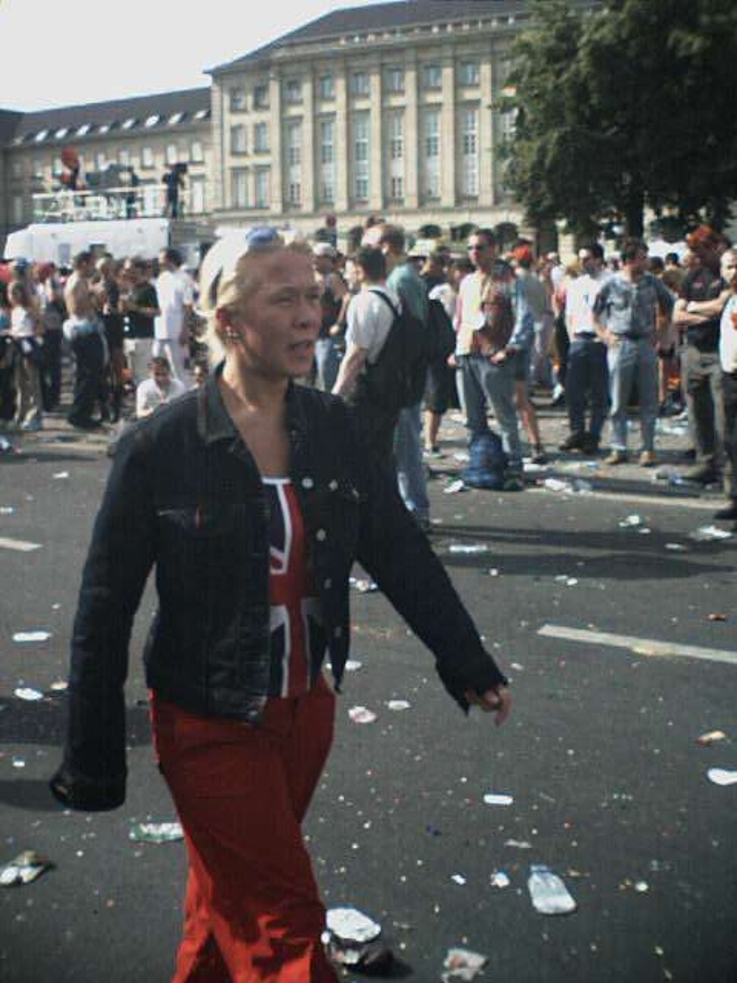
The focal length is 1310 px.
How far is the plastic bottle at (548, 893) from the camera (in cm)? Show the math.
Opposite edges: (532, 866), (562, 915)
Real span ≈ 16.8 cm
Span in pixels = √((562 − 532)² + (915 − 866)²) = 57 px
Distance = focal length × real span / span in pixels = 1310 × 16.8 / 57 = 386.1 cm
